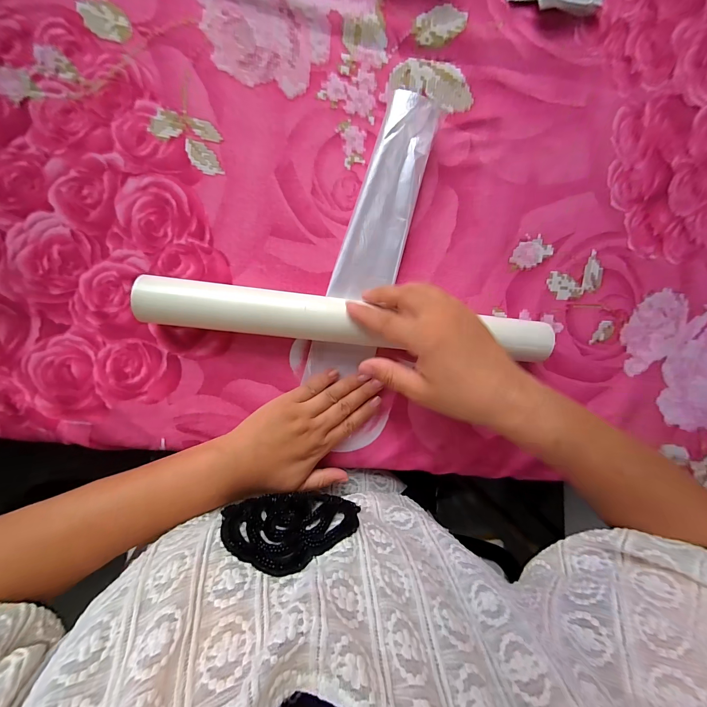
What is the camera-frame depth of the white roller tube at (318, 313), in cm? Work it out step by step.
Edge pixels: (131, 297), (554, 343)
Physical size across the line of sight ≈ 37.2 cm
Apparent size = √((554 − 131)² + (343 − 297)²) = 425 px
Focal length ≈ 310 px
Depth = focal length × physical size ÷ apparent size = 310 × 37.2 ÷ 425 = 27.1 cm
